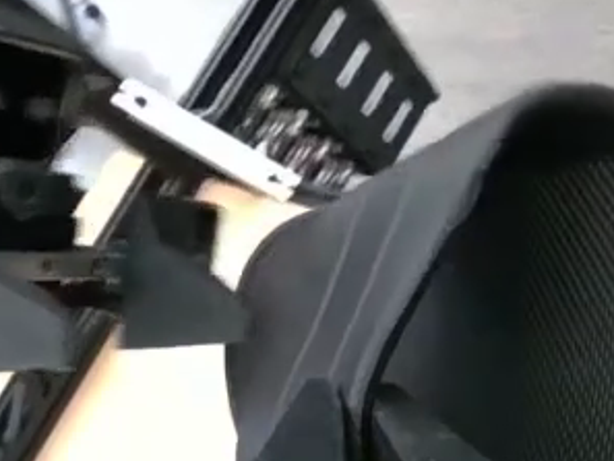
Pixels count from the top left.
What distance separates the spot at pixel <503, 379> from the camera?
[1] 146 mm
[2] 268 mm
[1] 146 mm
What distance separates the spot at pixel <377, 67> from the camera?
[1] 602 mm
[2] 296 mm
[1] 602 mm
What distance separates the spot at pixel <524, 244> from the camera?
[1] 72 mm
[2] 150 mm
[2] 150 mm
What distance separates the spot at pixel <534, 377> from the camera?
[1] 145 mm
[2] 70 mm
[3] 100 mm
[1] 145 mm
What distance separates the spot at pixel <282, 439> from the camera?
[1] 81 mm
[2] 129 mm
[1] 81 mm
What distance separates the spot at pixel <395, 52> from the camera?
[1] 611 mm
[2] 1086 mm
[1] 611 mm
